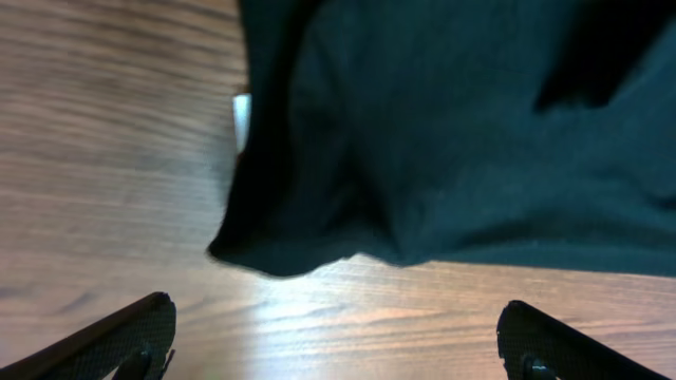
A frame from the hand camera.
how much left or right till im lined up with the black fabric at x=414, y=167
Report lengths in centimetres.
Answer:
3.4 cm right
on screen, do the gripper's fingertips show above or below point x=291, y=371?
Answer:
above
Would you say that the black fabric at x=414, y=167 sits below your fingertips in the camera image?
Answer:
no
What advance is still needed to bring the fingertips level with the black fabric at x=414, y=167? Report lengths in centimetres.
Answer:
7.3 cm
